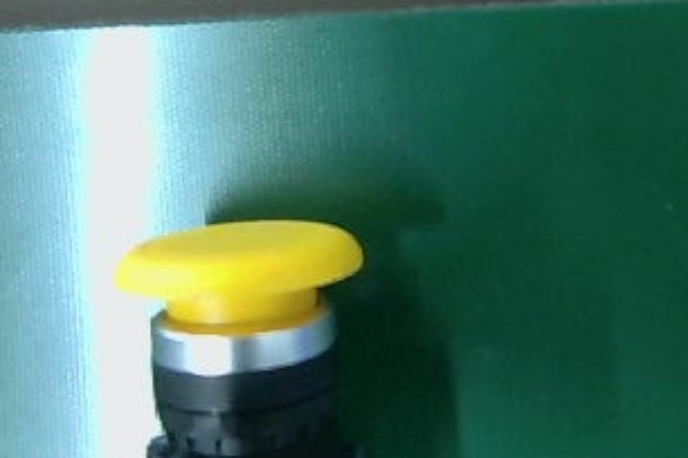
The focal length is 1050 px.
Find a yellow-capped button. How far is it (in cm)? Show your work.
Position in the image: (228, 277)
Edge pixels: (120, 285), (356, 271)
Size in the image = sqrt((356 - 120)^2 + (285 - 271)^2) = 236 px
Physical size: about 3.9 cm
Distance = focal length * physical size / size in the image = 1050 * 3.9 / 236 = 17.4 cm
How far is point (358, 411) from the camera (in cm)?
18.5
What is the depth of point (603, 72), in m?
0.177
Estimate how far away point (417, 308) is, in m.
0.183
